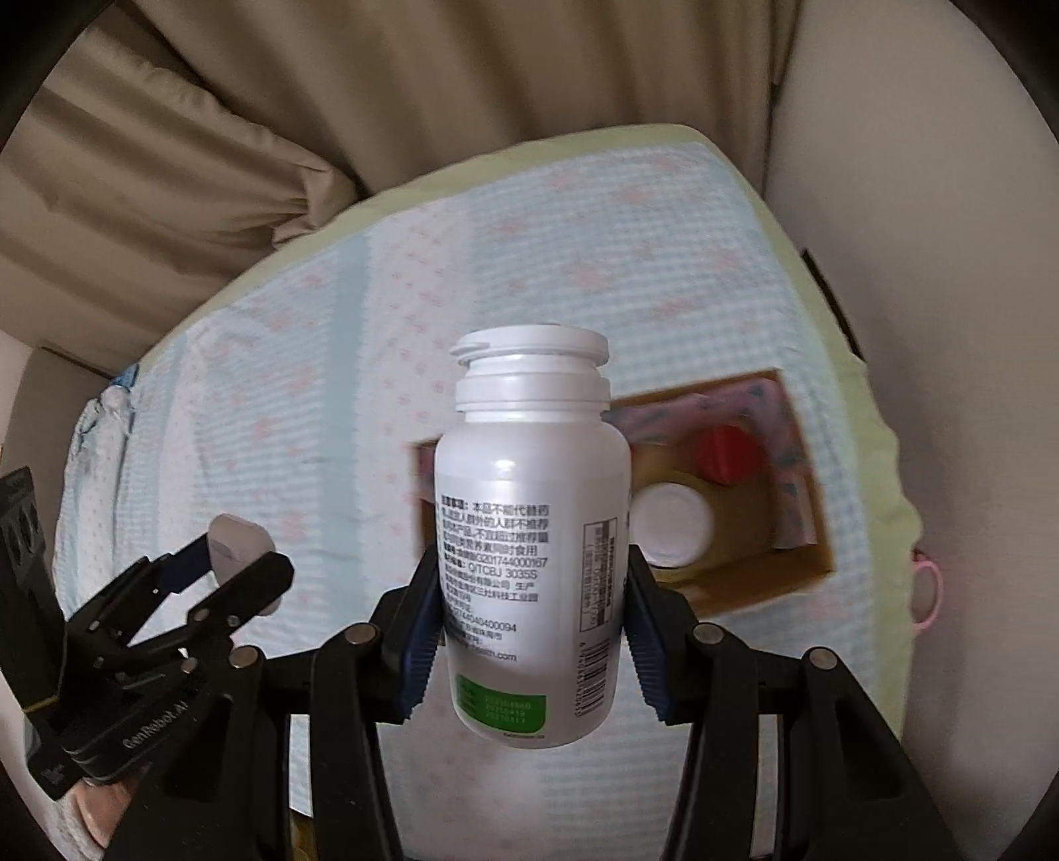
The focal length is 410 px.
Prompt: Can the hand, opened 1 in, get around the white pill bottle near (531, 479)?
Response: No

Prompt: How far away from the viewer does the white pill bottle near (531, 479) sit (inches)?
Response: Around 3.1 in

